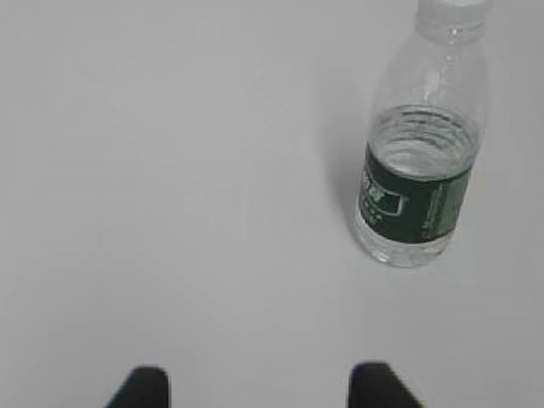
Next, the distance between the surface at (111, 109) and the surface at (149, 53). (Unit: millimeters) Number only.
70

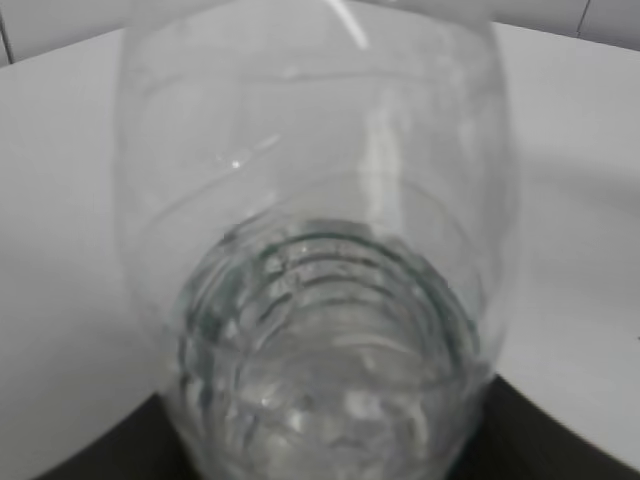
Next, the distance between the surface at (611, 71) and the surface at (60, 320). (Unit: millimeters) Number only.
457

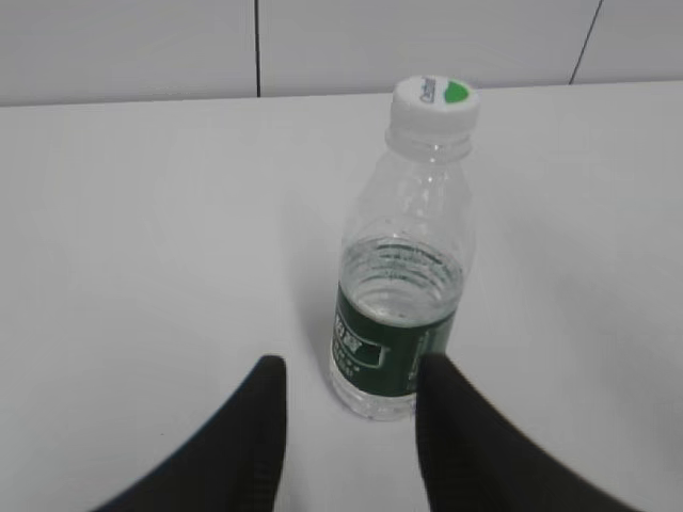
Next, the distance between the surface at (123, 216) and the surface at (261, 260). (Unit: millimeters) Number only.
115

